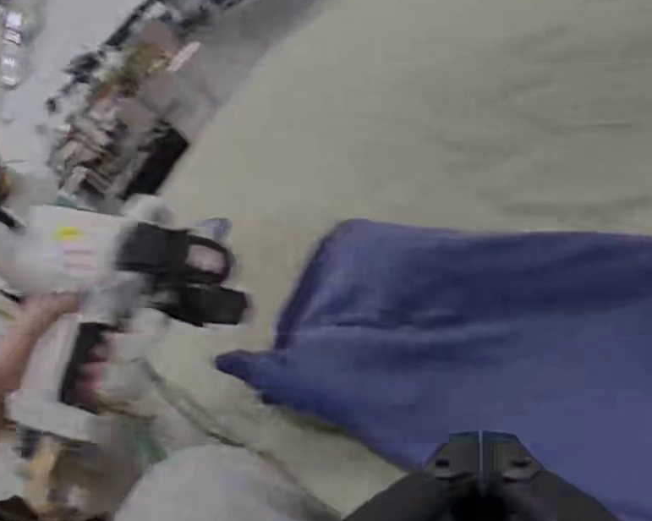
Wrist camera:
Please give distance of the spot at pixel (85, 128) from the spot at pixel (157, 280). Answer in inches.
It's about 220.6 in.
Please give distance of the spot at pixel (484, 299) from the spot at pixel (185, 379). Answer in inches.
It's about 15.5 in.
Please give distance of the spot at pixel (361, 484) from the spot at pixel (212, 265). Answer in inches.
It's about 8.3 in.
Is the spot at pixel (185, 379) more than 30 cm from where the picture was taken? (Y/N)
Y
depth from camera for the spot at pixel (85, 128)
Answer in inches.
I'd estimate 200.9 in.
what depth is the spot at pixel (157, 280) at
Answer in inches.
About 15.9 in from the camera.
